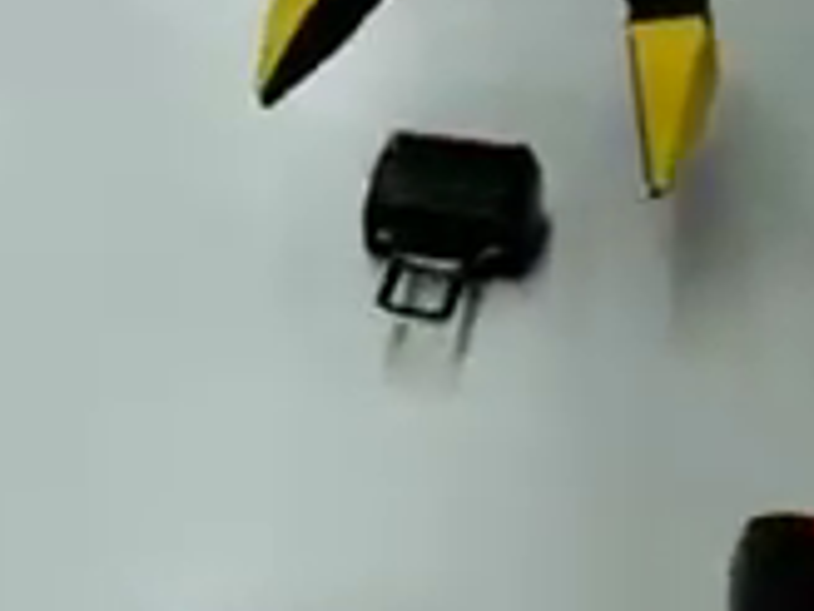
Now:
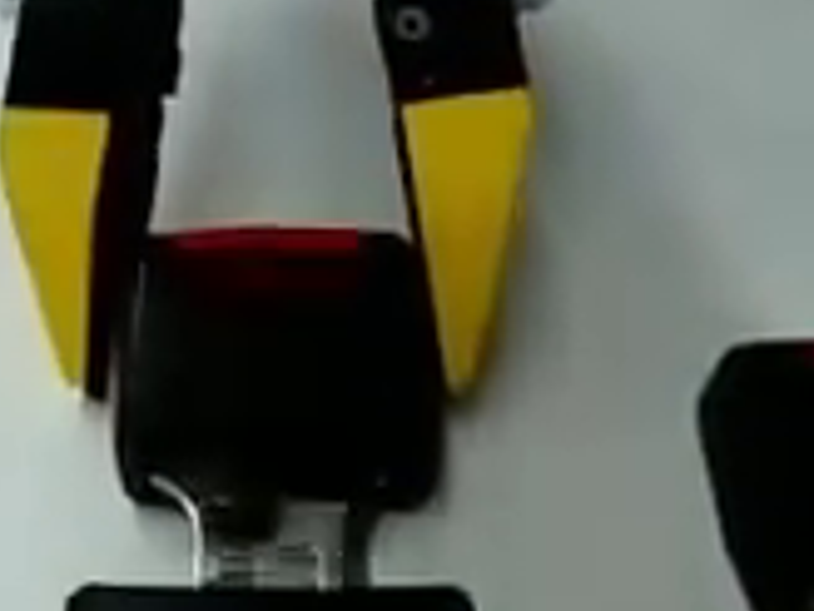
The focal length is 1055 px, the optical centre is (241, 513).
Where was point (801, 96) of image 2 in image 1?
out of view
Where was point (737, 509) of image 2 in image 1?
out of view
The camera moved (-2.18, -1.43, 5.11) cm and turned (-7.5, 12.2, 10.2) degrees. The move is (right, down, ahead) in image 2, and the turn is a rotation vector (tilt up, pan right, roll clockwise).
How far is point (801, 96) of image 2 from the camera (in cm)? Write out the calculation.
In image 1: out of view, so can't triangulate
Depth by eye ≈ 23.8 cm
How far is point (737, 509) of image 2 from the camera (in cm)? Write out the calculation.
In image 1: out of view, so can't triangulate
Depth by eye ≈ 15.1 cm
